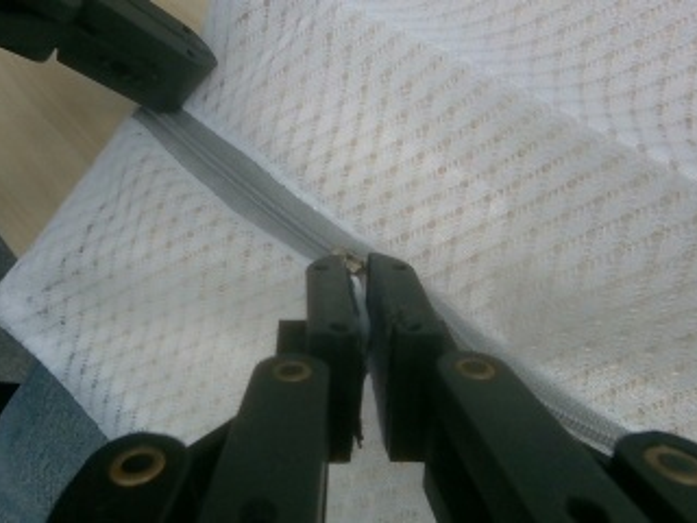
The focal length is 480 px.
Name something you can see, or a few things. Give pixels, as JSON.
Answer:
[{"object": "slider", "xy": [349, 262]}]

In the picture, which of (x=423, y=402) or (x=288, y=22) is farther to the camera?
(x=288, y=22)

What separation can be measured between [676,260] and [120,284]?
0.522ft

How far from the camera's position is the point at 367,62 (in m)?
0.144

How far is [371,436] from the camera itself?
12.7 centimetres

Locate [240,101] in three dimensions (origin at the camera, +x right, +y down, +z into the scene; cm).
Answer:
(-3.5, -5.2, 15.2)

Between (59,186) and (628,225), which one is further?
(59,186)

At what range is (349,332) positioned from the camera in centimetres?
7.6

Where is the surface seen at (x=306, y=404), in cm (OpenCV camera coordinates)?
(-0.6, 1.9, 6.2)

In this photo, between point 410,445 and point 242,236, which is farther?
point 242,236

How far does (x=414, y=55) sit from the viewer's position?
141 mm

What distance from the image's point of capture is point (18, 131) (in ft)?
0.595

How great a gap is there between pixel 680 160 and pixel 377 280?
0.283 feet

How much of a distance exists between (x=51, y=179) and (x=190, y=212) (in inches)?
2.70

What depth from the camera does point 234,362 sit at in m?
0.143

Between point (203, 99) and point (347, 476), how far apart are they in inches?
4.95

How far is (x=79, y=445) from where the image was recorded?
188mm

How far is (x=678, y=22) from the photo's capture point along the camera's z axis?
0.413 feet
